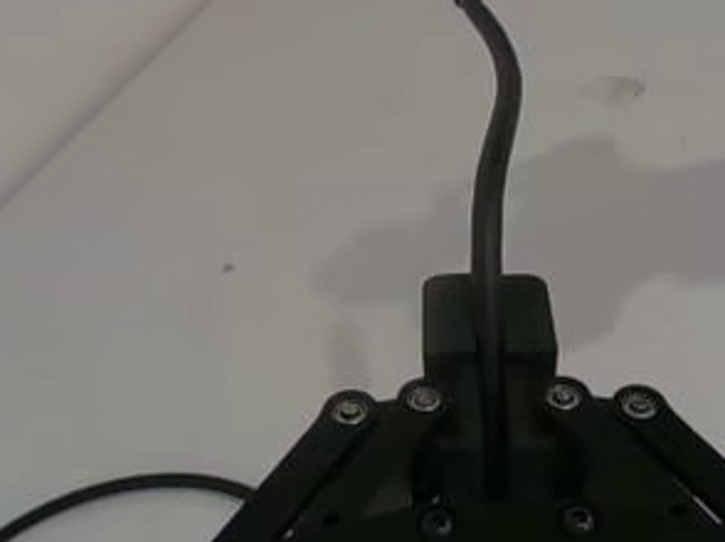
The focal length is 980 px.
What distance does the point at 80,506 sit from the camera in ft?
1.18

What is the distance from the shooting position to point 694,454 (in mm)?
136

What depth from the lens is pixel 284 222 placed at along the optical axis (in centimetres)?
42.3

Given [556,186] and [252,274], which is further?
[252,274]

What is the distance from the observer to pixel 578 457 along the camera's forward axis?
139mm

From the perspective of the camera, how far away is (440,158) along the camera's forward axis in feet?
1.35

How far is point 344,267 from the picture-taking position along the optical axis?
1.279 ft

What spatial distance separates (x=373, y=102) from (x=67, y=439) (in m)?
0.20

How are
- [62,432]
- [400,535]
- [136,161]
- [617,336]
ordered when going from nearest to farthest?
[400,535]
[617,336]
[62,432]
[136,161]

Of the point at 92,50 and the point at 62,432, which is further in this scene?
the point at 92,50

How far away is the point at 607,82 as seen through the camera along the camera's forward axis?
0.40 metres

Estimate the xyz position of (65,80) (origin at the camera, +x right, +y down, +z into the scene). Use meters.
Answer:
(-0.159, -0.104, 0.540)

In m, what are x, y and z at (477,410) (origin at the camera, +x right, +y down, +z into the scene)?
(0.018, 0.021, 0.149)

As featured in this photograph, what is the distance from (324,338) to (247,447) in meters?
0.05

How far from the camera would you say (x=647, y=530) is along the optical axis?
11.0 centimetres

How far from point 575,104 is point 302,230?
0.416 ft

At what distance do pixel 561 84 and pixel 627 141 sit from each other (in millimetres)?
53

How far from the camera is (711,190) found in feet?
1.12

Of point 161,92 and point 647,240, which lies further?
point 161,92

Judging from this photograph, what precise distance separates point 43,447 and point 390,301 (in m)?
0.14

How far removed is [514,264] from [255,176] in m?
0.15

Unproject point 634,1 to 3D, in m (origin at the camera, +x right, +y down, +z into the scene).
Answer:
(0.125, -0.124, 0.434)

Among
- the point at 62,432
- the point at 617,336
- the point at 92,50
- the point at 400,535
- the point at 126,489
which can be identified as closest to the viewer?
the point at 400,535
